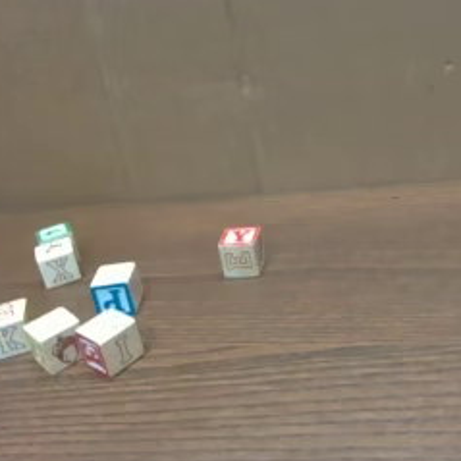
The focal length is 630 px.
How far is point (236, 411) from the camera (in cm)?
37.0
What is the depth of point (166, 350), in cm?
43.5
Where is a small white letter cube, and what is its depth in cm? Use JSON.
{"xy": [110, 338], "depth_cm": 41.0}
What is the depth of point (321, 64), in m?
0.59
